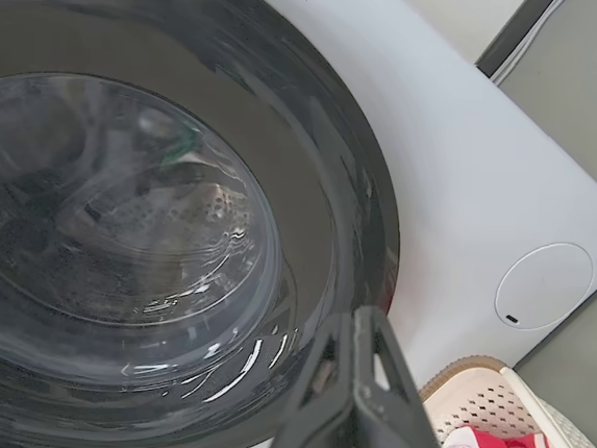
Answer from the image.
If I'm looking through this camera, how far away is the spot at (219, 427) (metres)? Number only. 0.516
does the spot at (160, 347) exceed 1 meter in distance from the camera No.
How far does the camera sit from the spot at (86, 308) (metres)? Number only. 0.518
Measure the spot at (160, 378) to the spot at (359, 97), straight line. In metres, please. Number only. 0.339
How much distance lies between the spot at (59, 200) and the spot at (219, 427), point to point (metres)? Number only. 0.266
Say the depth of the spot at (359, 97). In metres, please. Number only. 0.427
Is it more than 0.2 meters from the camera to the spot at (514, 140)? Yes.
